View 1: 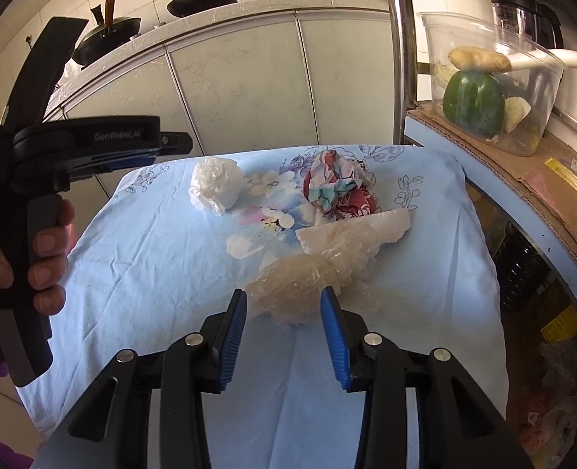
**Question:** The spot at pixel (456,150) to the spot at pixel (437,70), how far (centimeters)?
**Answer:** Looks like 13.4 cm.

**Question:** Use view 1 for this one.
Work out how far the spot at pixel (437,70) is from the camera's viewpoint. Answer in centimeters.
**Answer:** The spot at pixel (437,70) sits about 24.0 cm away.

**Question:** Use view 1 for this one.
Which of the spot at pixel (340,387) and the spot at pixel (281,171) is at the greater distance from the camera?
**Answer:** The spot at pixel (281,171) is further.

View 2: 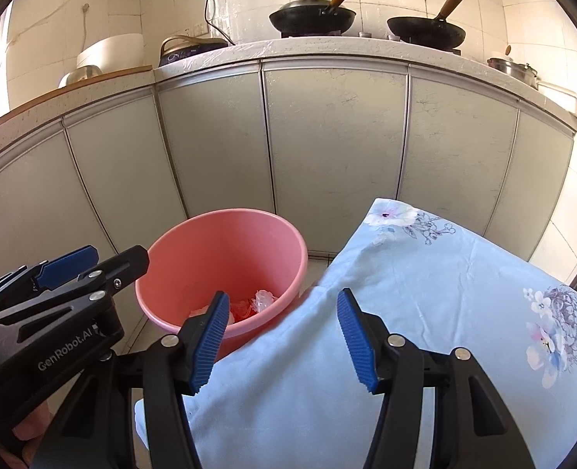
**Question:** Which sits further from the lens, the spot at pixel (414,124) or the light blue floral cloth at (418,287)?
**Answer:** The spot at pixel (414,124) is further away.

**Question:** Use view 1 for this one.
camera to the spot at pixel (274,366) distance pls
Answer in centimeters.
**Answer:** 13.9 cm.

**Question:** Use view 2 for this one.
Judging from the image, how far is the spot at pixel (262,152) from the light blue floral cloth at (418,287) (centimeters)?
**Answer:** Best guess: 59.8 cm.

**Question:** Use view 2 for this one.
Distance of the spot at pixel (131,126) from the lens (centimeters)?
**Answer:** About 55.7 cm from the camera.

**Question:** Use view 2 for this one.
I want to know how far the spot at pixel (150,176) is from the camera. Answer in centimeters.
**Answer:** About 68.3 cm.

